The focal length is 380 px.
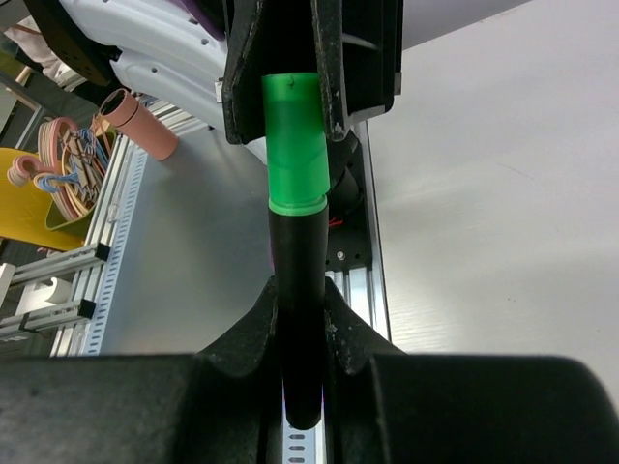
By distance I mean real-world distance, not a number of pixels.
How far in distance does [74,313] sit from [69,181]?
2.550ft

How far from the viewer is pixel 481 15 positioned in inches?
22.31

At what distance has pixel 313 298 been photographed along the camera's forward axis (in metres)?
0.10

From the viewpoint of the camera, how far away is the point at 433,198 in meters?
0.46

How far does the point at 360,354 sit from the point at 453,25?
2.131 feet

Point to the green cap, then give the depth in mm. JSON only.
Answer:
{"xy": [293, 135], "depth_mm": 84}

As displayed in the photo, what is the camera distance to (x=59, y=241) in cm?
127.4

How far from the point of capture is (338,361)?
0.235ft

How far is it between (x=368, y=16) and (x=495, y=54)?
471 mm

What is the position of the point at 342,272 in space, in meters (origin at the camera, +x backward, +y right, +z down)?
(-0.465, 0.043, 0.048)

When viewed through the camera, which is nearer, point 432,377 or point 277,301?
point 432,377

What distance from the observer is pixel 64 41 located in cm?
33.6

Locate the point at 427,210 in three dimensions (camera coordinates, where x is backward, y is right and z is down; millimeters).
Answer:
(-455, 144, -27)

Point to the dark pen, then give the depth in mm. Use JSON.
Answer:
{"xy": [297, 246], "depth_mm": 96}

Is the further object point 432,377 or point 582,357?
point 582,357

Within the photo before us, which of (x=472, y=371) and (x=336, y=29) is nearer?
(x=472, y=371)

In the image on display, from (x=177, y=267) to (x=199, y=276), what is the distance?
5.5cm

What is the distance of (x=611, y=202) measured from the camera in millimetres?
371

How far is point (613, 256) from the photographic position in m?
0.35
